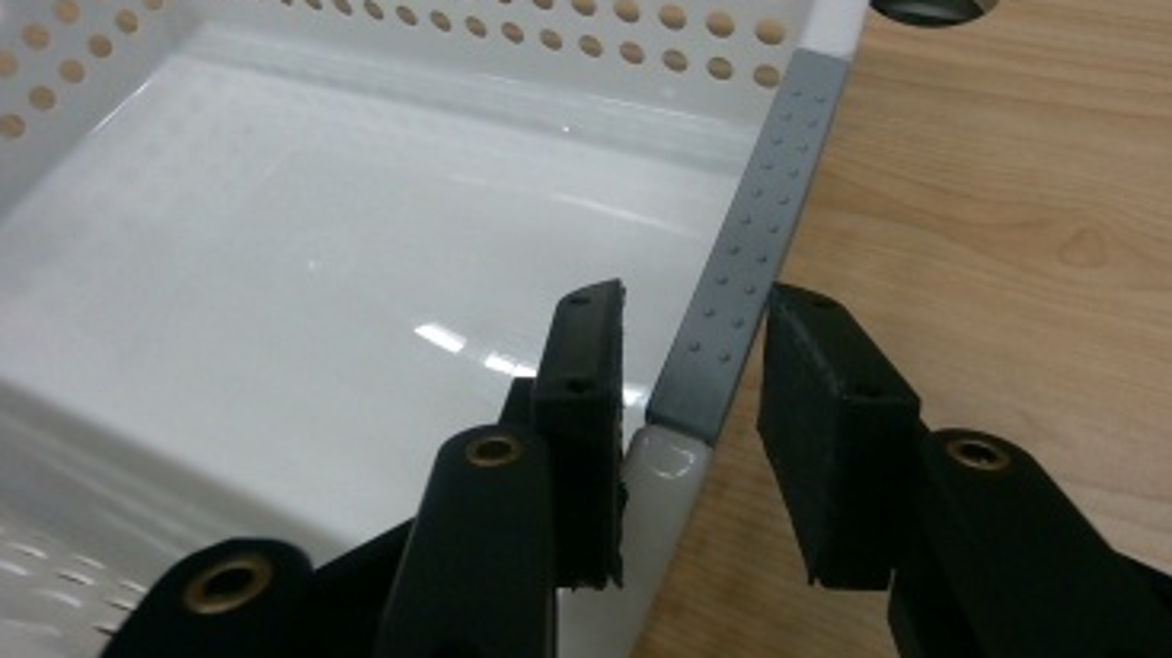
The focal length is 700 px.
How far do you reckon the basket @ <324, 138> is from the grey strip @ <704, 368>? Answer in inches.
8 inches

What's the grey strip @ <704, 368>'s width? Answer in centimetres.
1 centimetre

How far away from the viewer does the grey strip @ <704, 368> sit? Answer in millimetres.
94 millimetres

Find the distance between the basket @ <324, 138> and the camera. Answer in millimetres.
256 millimetres

